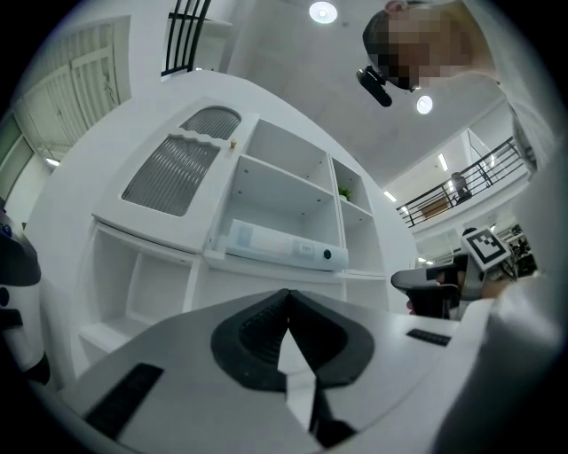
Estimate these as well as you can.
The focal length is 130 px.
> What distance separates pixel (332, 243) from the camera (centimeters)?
Roughly 47.1 centimeters
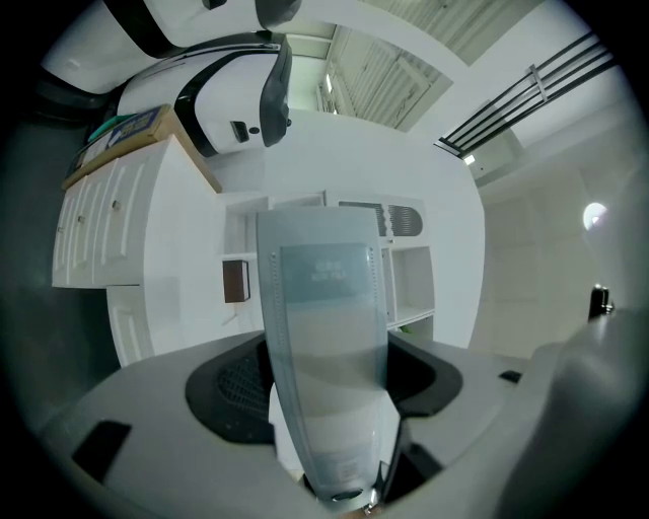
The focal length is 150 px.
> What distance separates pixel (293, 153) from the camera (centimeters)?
Roughly 93.6 centimeters
